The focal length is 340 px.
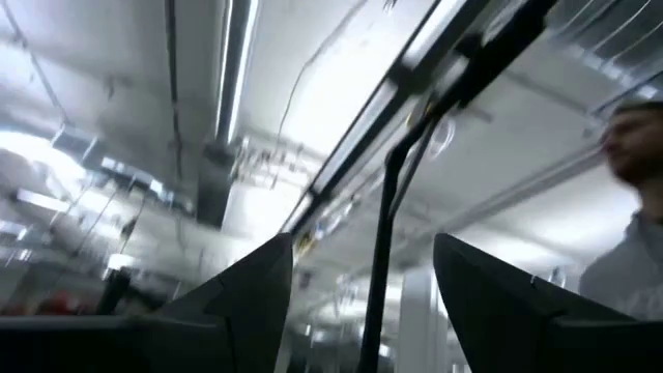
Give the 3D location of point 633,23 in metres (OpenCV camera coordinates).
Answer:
(1.493, -0.831, 1.660)

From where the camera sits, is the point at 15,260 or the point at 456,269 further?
the point at 15,260

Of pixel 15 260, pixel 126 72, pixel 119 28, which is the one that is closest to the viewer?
pixel 119 28

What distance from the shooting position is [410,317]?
4171mm

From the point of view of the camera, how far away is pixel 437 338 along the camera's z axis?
389.8cm

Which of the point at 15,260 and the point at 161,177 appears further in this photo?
the point at 15,260

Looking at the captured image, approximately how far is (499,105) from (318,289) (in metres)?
4.401

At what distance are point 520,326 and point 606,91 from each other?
2.749 meters

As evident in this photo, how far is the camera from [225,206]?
4155 millimetres

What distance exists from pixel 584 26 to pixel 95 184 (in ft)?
16.751

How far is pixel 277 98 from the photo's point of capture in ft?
9.376

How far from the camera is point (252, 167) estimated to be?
11.818ft

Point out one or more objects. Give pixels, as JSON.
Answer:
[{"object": "person", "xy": [637, 219]}]

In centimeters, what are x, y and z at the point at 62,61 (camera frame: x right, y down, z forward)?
(-248.7, -117.4, 303.6)

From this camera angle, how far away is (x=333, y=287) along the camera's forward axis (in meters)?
5.746

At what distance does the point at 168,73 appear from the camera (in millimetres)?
2924

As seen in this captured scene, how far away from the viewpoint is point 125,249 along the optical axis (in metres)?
5.668

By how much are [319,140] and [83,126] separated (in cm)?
280.3
